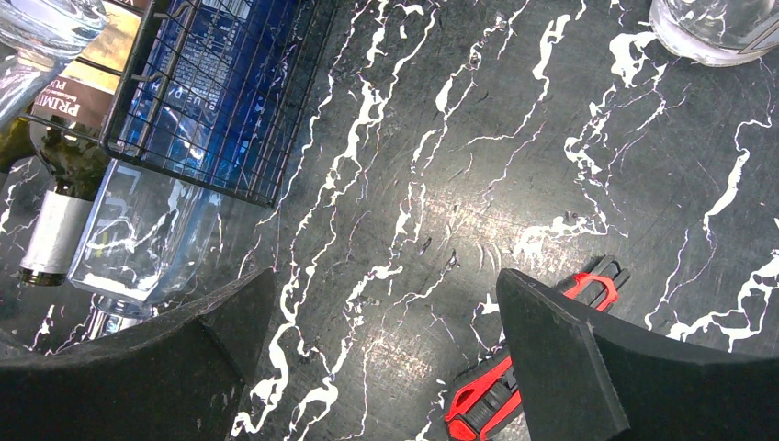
Q: After a 180-degree roll of the camera about its lens axis, is the red cutter at (482,406) pictured to the right or left of the wine bottle at (72,103)?
A: Left.
Q: For the red cutter at (482,406) to switch to the other side of the gripper, must it move left or right in the camera's view?
A: Left.
Q: If I rotate the picture 90 degrees clockwise, is the gripper above or below the wine bottle at (72,103)?
A: Below.
